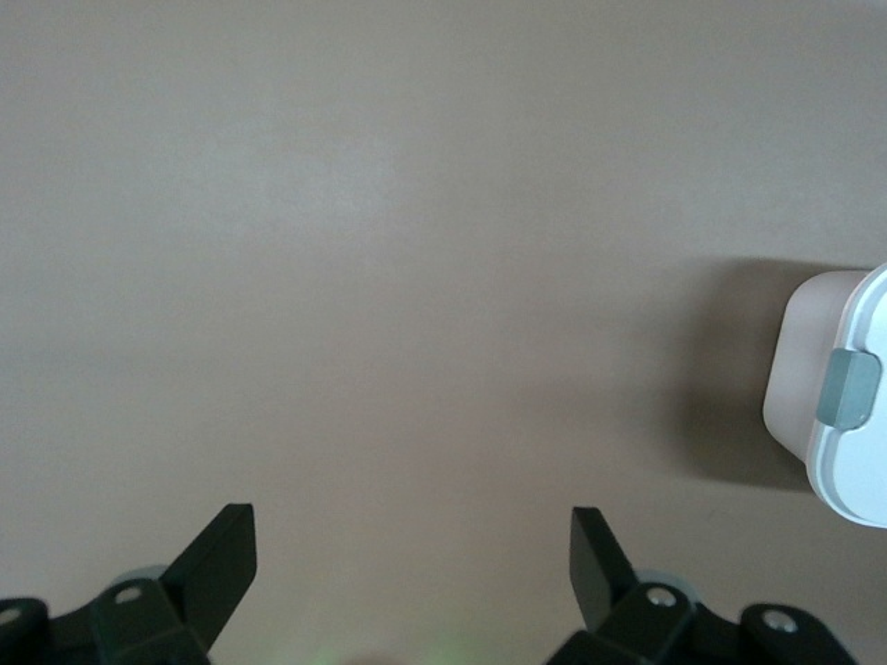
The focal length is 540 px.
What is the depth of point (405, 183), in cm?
57.6
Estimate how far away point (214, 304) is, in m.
0.613
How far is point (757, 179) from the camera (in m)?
0.552
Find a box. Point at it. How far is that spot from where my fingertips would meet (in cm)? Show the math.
Where the fingertips would meet: at (414, 541), depth ≈ 16.4 cm
Box: at (840, 402), depth ≈ 43.3 cm
Ahead = object depth - fingertip depth = 43.3 - 16.4 = 26.9 cm
Right of the fingertips ≈ 33.0 cm
Down from the fingertips ≈ -1.0 cm
Total distance = sqrt(ahead^2 + right^2 + down^2) = sqrt(26.9^2 + 33.0^2 + (-1.0)^2) = 42.6 cm
